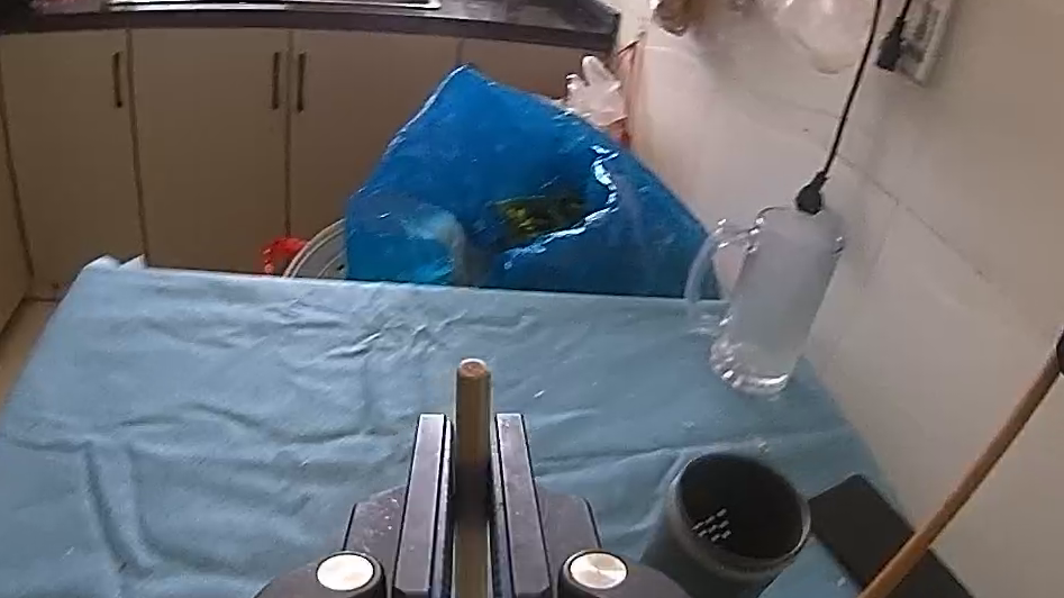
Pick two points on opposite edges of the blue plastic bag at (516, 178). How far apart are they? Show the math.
Actual span ≈ 37.8 cm
Edge pixels: (374, 170), (666, 188)
Span in the image = sqrt((666 - 374)^2 + (188 - 170)^2) = 293 px
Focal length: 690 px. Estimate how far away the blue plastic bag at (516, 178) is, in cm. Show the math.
Depth = focal length * actual span / span in the image = 690 * 37.8 / 293 = 89.0 cm
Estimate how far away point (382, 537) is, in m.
0.090
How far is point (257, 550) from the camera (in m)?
0.377
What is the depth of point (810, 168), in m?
0.789
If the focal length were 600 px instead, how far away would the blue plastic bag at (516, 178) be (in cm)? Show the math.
Depth = focal length * actual span / span in the image = 600 * 37.8 / 293 = 77.4 cm
